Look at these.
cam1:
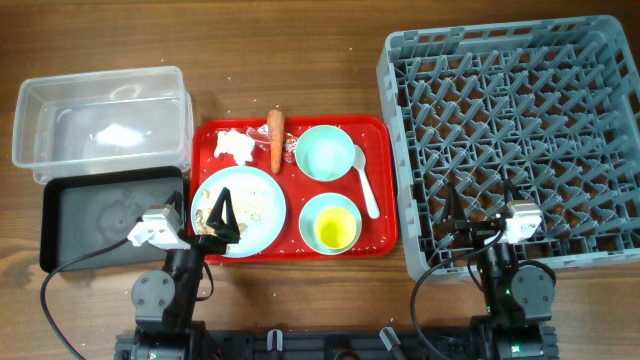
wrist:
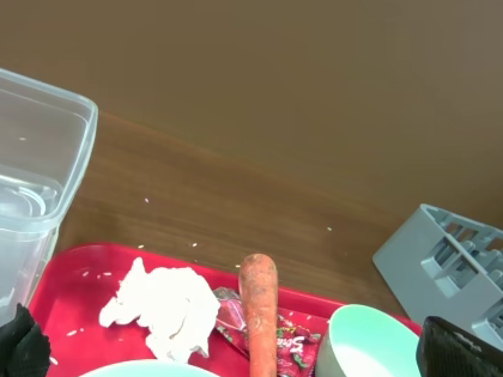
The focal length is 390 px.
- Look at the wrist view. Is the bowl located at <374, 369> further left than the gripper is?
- no
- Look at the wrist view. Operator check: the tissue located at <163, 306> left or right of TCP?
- From what I can see, left.
